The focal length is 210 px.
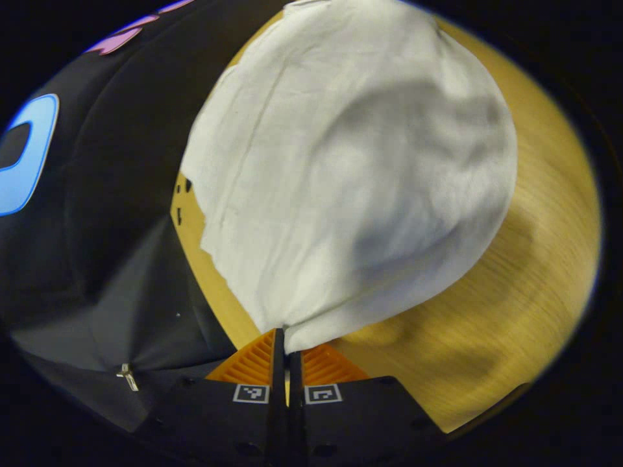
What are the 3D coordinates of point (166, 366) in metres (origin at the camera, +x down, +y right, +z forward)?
(0.454, -0.418, 0.380)

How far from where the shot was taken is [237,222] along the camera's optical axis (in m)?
0.226

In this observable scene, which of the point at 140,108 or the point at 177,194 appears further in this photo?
the point at 177,194

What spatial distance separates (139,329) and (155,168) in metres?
0.518

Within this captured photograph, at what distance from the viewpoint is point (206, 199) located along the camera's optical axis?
288 mm

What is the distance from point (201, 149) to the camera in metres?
0.318

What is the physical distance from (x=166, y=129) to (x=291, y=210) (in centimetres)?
46.2

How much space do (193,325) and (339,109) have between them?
26.62 inches

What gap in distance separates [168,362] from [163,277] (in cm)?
31.2

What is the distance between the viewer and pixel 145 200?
1.345ft

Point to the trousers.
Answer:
(348, 175)

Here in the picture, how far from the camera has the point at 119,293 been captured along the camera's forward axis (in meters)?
0.369

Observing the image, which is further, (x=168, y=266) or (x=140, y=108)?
(x=168, y=266)

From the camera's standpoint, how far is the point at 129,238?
40.1 cm

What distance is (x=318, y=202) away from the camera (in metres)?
0.151

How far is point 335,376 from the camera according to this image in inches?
3.11

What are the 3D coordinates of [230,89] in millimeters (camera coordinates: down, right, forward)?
(-299, -136, 267)
